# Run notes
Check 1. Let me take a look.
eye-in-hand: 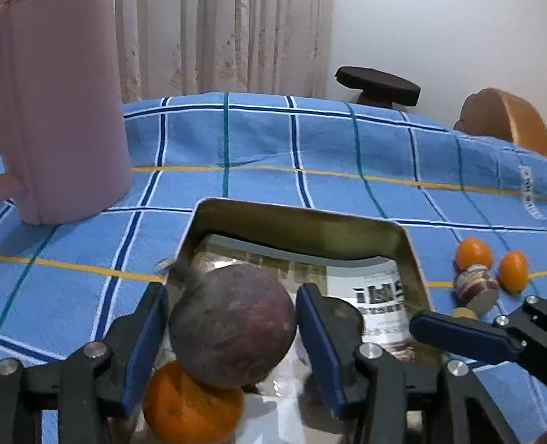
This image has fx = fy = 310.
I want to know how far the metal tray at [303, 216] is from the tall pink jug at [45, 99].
~8.5 inches
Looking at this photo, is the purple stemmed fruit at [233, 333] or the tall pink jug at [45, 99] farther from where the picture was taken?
the tall pink jug
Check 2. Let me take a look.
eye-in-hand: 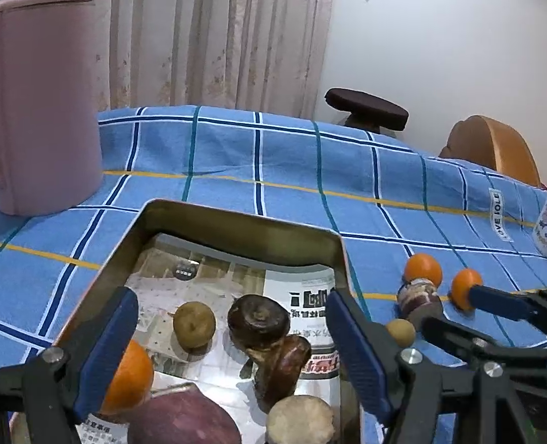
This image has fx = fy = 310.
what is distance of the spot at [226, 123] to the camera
~14.6 inches
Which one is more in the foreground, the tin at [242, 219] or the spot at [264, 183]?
the tin at [242, 219]
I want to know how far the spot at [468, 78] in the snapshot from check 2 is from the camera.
~79.7 inches
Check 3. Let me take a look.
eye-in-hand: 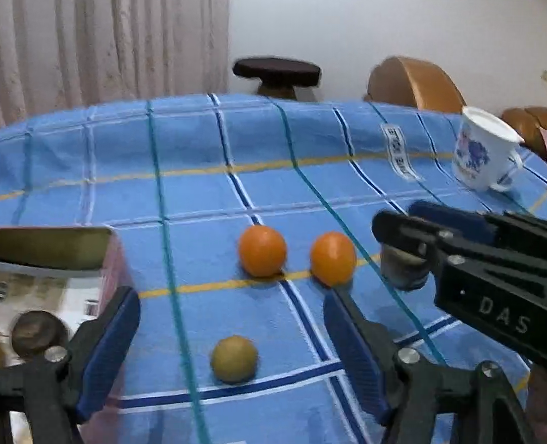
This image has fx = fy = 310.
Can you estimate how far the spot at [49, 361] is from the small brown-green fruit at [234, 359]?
~4.0 inches
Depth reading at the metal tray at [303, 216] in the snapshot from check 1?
~8.4 inches
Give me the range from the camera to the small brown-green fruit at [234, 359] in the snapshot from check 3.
~5.9 inches
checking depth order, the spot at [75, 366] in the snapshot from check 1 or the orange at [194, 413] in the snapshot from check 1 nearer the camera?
the spot at [75, 366] in the snapshot from check 1
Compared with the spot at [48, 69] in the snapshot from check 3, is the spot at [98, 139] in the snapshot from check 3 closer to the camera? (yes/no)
yes
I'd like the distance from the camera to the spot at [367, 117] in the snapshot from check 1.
~14.4 inches
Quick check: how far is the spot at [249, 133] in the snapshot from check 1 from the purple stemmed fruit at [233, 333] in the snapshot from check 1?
~11.2 inches
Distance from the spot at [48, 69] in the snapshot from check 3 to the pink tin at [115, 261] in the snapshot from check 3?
~45.2 inches
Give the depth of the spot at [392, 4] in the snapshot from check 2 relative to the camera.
~76.5 inches
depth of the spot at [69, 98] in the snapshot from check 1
~7.5 inches
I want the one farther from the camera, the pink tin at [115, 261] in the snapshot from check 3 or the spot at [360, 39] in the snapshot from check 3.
the spot at [360, 39] in the snapshot from check 3
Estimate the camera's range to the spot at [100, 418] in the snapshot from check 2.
~4.8 inches
